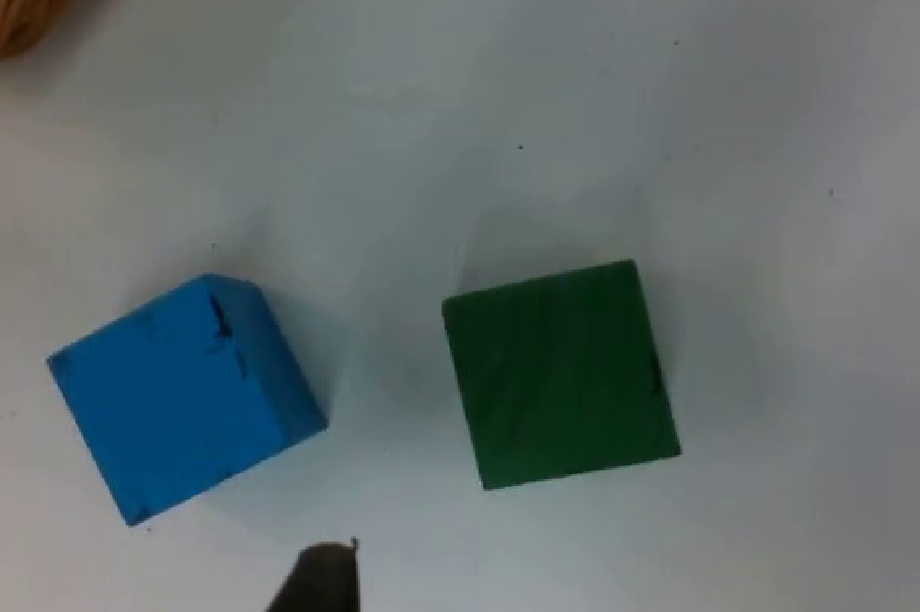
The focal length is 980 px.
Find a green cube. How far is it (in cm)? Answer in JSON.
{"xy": [561, 374], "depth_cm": 23.9}
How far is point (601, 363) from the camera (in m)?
0.238
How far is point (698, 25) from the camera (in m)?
0.286
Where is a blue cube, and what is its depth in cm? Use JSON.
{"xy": [187, 399], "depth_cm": 25.3}
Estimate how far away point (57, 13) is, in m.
0.305
